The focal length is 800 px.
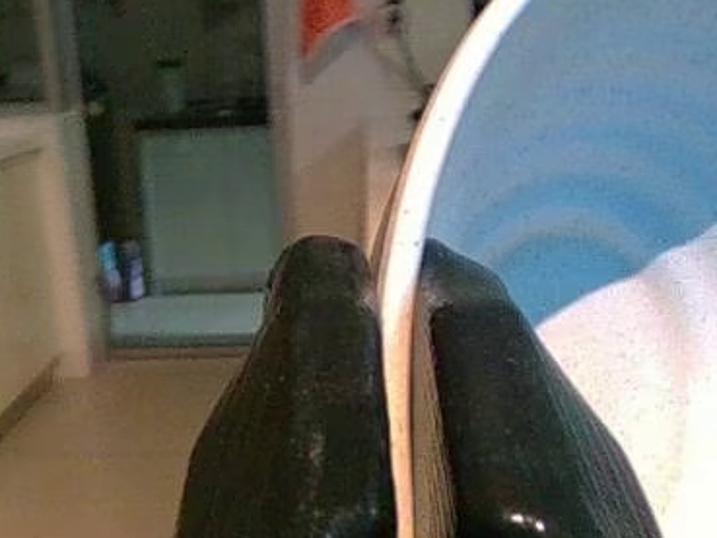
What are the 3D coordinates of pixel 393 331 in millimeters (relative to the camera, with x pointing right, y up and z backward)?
(3, -6, -82)

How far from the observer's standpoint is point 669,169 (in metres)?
0.157

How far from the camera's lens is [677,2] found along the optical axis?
12.8cm

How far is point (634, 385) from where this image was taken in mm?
158

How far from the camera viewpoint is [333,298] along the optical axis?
2.99 inches

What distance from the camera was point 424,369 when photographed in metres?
0.076

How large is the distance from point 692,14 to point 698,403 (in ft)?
0.249

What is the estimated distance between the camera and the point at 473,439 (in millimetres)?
64

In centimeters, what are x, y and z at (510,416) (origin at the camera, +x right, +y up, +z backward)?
(1.2, -1.2, -6.5)

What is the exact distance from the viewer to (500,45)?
93 mm

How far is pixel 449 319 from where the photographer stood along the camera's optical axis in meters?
0.076

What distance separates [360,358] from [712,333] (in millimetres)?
118

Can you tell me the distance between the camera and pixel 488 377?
6.9cm

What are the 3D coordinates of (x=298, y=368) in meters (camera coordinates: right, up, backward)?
(-0.005, -0.008, -0.067)
